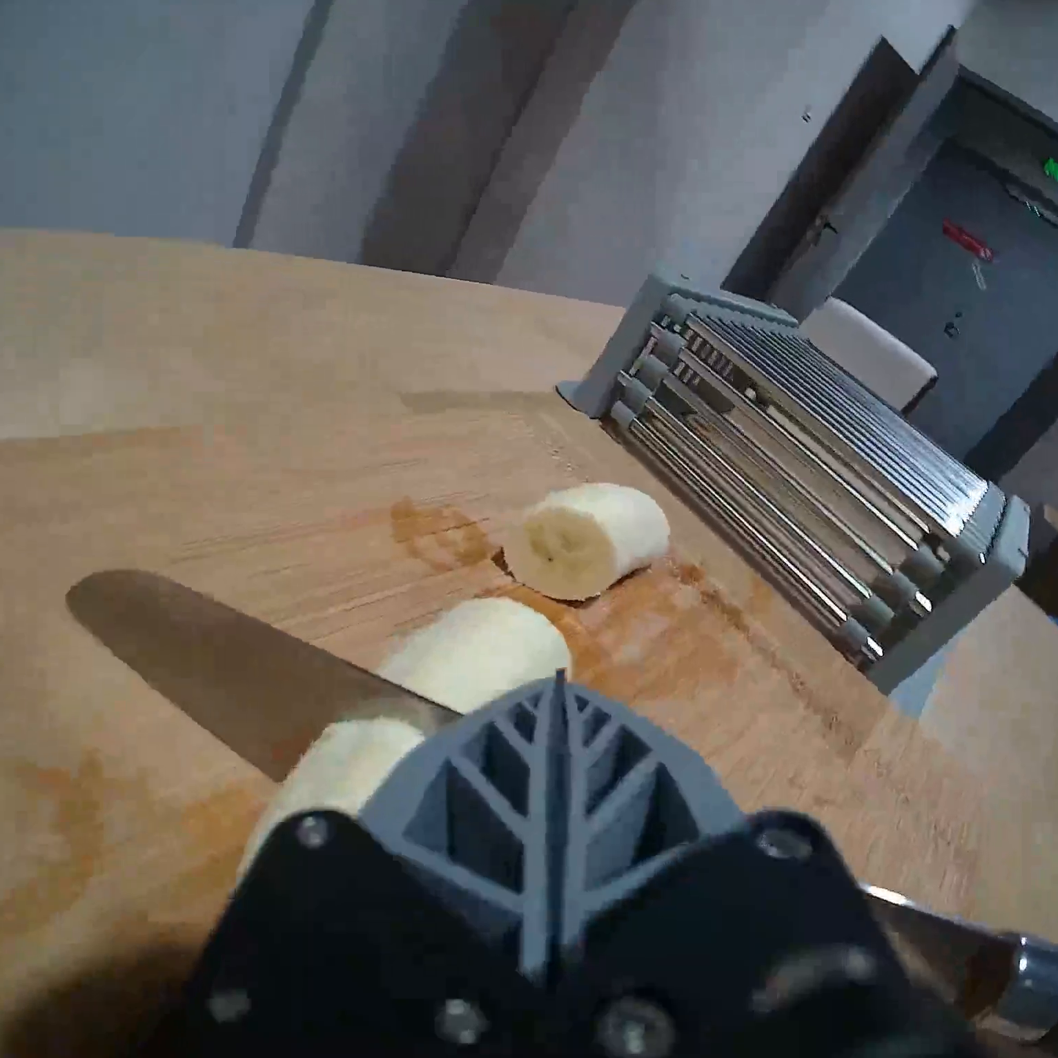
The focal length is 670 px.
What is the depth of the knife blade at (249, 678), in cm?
13.2
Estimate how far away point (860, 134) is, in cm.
331.0
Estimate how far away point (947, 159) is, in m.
5.02
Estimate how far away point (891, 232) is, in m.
5.37
